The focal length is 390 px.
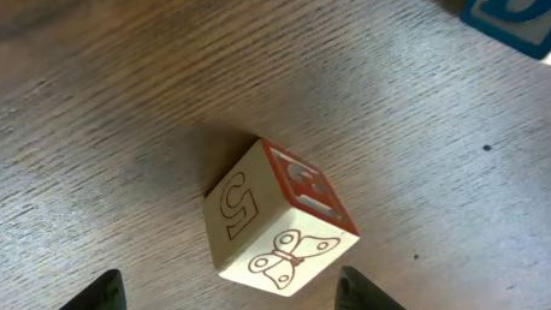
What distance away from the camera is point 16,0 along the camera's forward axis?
7.5 centimetres

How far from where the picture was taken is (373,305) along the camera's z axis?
75 millimetres

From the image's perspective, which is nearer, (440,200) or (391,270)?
(440,200)

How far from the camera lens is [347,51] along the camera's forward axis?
0.348 feet

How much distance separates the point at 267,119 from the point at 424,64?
4.7 cm

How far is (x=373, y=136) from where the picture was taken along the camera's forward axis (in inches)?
5.06

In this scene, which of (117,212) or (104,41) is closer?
(104,41)

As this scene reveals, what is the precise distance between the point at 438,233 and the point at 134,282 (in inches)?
5.02

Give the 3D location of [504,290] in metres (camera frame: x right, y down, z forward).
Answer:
(0.126, 0.075, 0.229)

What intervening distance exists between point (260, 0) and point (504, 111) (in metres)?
0.095

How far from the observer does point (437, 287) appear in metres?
0.207

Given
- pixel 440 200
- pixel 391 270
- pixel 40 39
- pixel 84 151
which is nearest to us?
pixel 40 39

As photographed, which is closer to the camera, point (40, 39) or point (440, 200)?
point (40, 39)

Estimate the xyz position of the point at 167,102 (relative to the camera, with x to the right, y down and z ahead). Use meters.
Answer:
(-0.028, -0.014, 0.100)

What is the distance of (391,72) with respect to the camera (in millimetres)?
115

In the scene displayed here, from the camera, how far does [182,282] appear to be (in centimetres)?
14.9

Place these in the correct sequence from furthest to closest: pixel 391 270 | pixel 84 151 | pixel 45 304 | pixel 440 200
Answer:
pixel 391 270 → pixel 440 200 → pixel 45 304 → pixel 84 151

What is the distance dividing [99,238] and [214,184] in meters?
0.043

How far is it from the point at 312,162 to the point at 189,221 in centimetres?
4.5

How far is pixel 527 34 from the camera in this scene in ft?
0.293

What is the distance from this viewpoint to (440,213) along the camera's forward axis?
0.166 m

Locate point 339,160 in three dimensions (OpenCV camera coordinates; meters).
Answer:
(0.021, 0.002, 0.131)

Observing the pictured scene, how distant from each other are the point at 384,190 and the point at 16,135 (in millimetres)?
120
